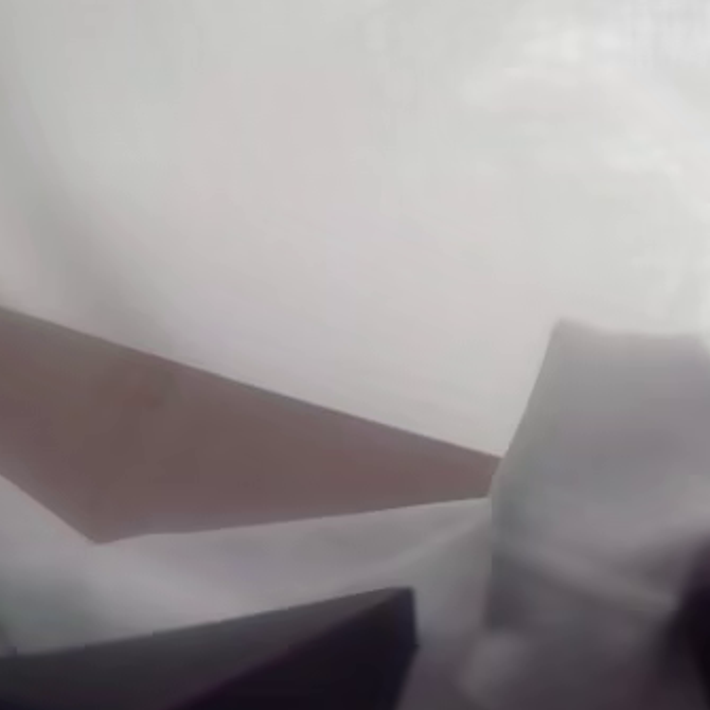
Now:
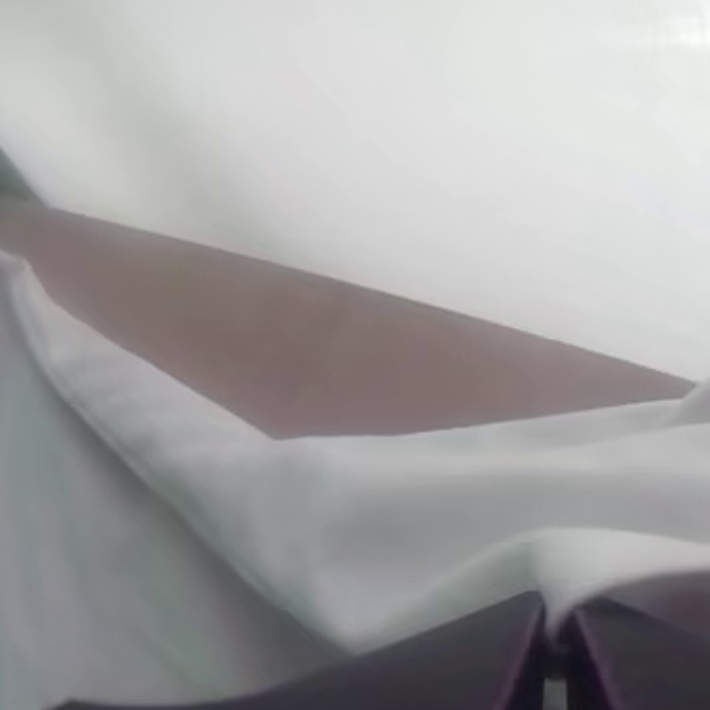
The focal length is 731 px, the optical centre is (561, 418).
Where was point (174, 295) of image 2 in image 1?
[14, 374]
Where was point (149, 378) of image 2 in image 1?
out of view
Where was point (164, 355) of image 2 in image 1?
out of view
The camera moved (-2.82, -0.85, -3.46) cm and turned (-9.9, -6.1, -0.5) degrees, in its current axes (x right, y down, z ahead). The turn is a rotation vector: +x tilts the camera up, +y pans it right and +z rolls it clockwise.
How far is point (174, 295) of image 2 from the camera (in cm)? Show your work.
Same point in image 1: (14, 374)
Lens distortion: too large to triangulate
Estimated depth: about 29.2 cm
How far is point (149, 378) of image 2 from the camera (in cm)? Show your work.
Same point in image 1: out of view, so can't triangulate
Estimated depth: about 26.6 cm
